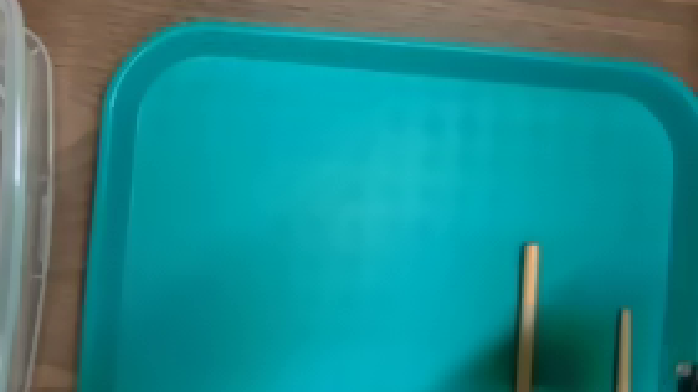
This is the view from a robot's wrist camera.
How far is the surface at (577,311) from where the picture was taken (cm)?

approx. 42.0 centimetres

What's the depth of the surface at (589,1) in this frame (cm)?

approx. 43.0 centimetres

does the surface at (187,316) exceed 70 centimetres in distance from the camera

nope

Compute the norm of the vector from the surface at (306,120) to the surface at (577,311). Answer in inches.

approx. 6.6 inches

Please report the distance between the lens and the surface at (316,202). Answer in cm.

approx. 39.8 centimetres

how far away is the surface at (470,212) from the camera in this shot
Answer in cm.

approx. 41.2 centimetres

